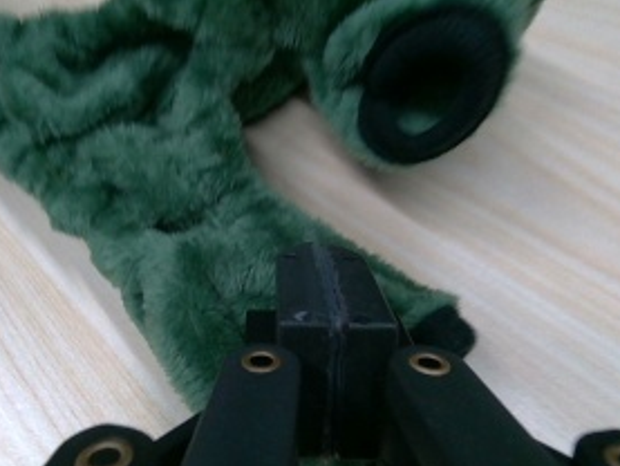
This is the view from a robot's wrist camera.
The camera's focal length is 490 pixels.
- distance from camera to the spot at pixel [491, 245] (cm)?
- 15.8cm
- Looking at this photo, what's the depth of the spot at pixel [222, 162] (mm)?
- 130mm
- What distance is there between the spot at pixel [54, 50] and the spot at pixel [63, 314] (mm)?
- 89mm
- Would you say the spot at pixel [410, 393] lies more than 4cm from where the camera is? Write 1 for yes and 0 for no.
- 1
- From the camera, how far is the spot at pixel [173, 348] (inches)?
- 3.7in
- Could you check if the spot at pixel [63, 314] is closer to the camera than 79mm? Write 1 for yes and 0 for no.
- 0
